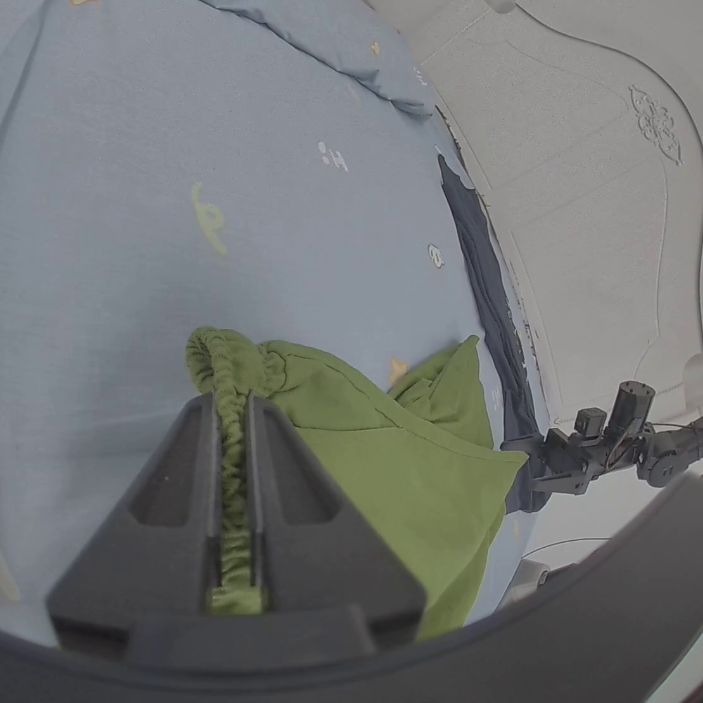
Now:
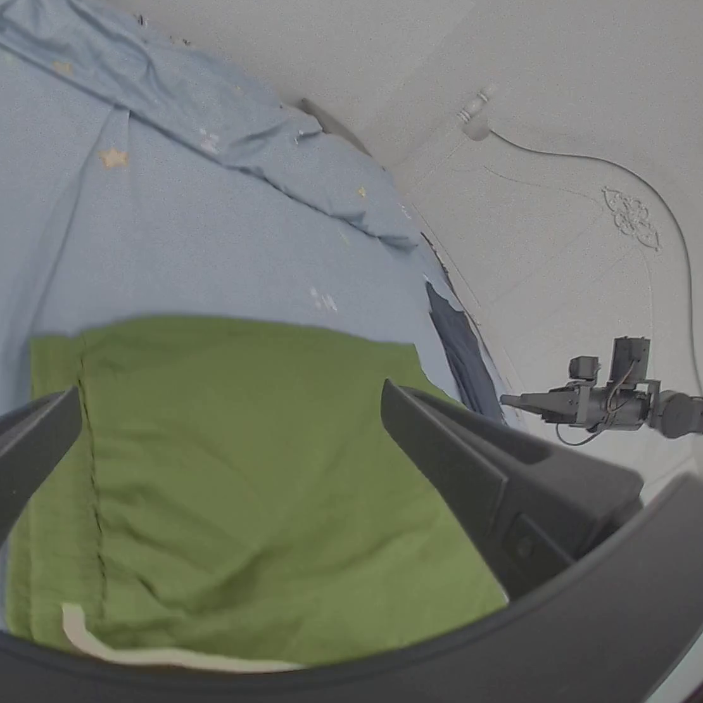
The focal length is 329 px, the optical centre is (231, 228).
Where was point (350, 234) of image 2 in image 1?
[361, 93]
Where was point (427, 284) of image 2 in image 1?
[439, 156]
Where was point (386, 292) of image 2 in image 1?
[398, 156]
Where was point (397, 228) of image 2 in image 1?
[411, 93]
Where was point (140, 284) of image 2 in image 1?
[116, 124]
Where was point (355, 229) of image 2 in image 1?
[366, 89]
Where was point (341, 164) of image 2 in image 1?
[352, 17]
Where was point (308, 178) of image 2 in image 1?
[315, 26]
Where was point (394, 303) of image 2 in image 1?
[406, 169]
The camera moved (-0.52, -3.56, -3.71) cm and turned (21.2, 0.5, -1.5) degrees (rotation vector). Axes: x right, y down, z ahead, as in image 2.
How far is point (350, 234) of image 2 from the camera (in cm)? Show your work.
Same point in image 1: (361, 93)
Lens distortion: too large to triangulate
Estimated depth: about 62.8 cm
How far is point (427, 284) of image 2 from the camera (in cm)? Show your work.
Same point in image 1: (439, 156)
Lens distortion: too large to triangulate
Estimated depth: about 74.1 cm
